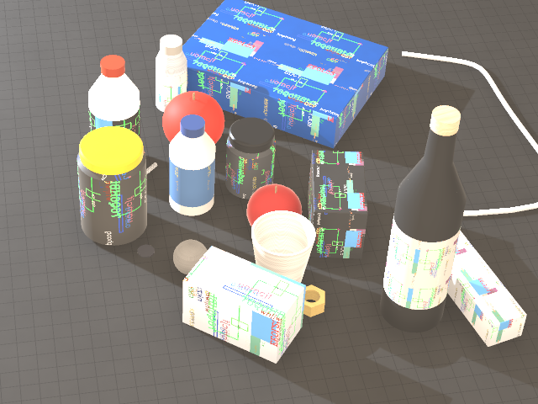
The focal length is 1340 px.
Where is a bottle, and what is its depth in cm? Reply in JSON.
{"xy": [170, 71], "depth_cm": 180.3}
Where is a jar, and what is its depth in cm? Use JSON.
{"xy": [113, 185], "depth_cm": 158.4}
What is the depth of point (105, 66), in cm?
165.0
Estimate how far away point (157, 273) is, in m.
1.630
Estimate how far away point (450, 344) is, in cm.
156.9
